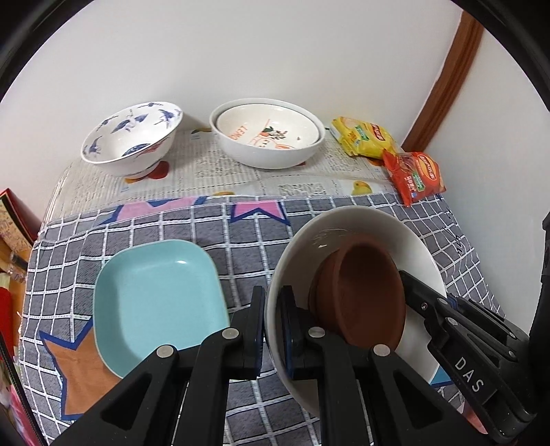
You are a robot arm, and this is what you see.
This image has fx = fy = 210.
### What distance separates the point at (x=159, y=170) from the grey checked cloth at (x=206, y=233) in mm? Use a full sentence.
The grey checked cloth at (x=206, y=233) lies at a distance from the point at (x=159, y=170) of about 163 mm.

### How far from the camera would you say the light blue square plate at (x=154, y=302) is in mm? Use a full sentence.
From where the picture was taken, the light blue square plate at (x=154, y=302) is about 196 mm away.

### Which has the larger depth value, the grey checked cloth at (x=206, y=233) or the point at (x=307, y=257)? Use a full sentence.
Of the grey checked cloth at (x=206, y=233) and the point at (x=307, y=257), the more remote from the camera is the grey checked cloth at (x=206, y=233).

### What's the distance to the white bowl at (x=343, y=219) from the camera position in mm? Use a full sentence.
The camera's distance to the white bowl at (x=343, y=219) comes out to 117 mm.

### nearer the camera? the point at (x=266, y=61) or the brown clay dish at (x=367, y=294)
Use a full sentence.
Between the point at (x=266, y=61) and the brown clay dish at (x=367, y=294), the one more in the foreground is the brown clay dish at (x=367, y=294).

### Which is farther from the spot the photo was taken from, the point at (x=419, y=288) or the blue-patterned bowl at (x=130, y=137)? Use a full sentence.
For the point at (x=419, y=288) versus the blue-patterned bowl at (x=130, y=137), the deeper object is the blue-patterned bowl at (x=130, y=137).

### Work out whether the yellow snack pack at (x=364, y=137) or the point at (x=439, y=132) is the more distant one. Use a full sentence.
From the camera's viewpoint, the farther of the yellow snack pack at (x=364, y=137) and the point at (x=439, y=132) is the point at (x=439, y=132).

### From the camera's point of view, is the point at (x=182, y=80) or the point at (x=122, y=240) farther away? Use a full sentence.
Comparing the point at (x=122, y=240) with the point at (x=182, y=80), the object at greater depth is the point at (x=182, y=80).

